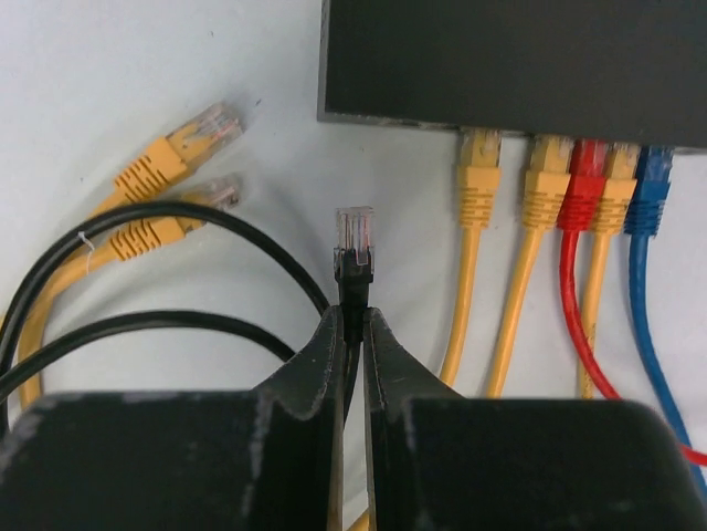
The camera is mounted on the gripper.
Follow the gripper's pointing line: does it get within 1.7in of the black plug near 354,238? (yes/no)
Yes
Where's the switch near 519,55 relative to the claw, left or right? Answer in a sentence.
With the gripper as reference, the switch near 519,55 sits to the right.
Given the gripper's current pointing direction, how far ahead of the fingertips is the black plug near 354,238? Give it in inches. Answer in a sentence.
Along the gripper's pointing direction, the black plug near 354,238 lies ahead of the fingertips by 0.5in.
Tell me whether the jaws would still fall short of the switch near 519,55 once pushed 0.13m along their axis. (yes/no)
No
